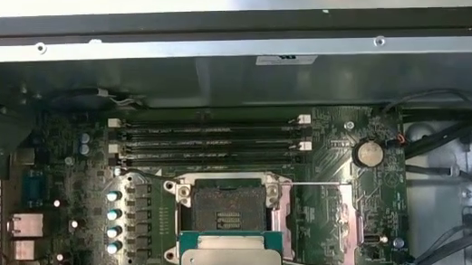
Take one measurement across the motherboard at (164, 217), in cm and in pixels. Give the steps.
Real size ~ 30.2 cm
Edge pixels: (13, 217), (406, 217)
Apparent size = 406 - 13 = 393 px
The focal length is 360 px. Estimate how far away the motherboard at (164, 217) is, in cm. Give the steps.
Depth = focal length * real size / apparent size = 360 * 30.2 / 393 = 27.7 cm
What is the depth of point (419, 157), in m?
0.304
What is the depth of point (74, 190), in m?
0.292
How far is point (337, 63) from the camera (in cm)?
18.8
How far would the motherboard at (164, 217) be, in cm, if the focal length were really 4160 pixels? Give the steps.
Depth = focal length * real size / apparent size = 4160 * 30.2 / 393 = 319.7 cm
